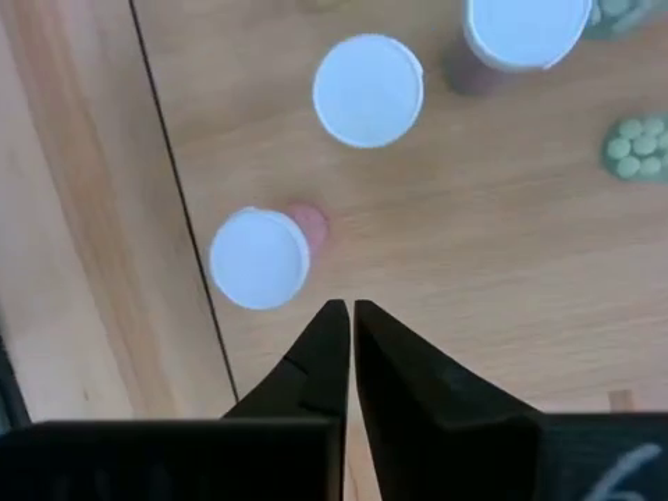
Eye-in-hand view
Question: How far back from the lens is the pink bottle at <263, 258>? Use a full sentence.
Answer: The range from the camera to the pink bottle at <263, 258> is 12.0 centimetres.

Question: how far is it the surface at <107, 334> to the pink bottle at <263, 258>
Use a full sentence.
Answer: Measured in 3D, the distance from the surface at <107, 334> to the pink bottle at <263, 258> is 17.3 centimetres.

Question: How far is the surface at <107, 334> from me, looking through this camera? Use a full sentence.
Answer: Seen from the camera, the surface at <107, 334> lies at a depth of 24.8 centimetres.

